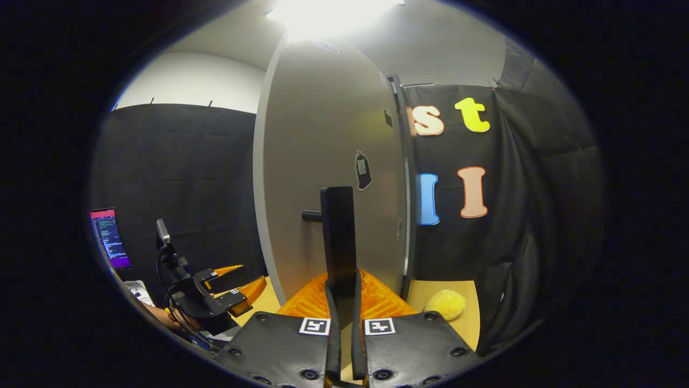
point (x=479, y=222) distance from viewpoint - 61.8 cm
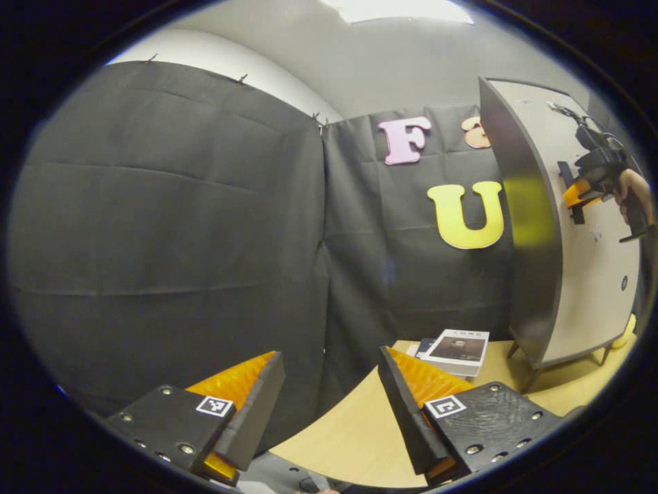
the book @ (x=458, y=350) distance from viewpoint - 50.2 cm
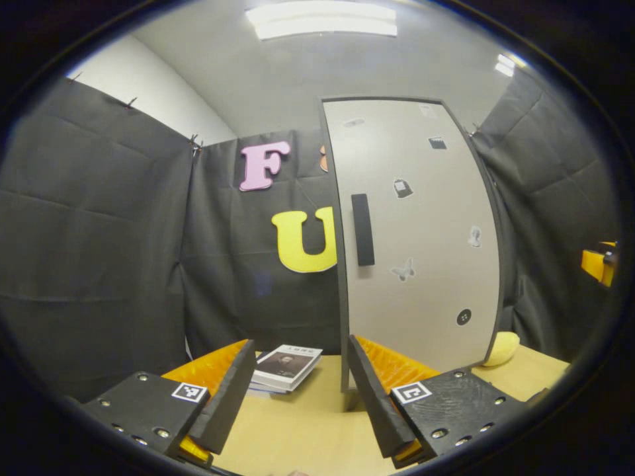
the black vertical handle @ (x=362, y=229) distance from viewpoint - 37.9 cm
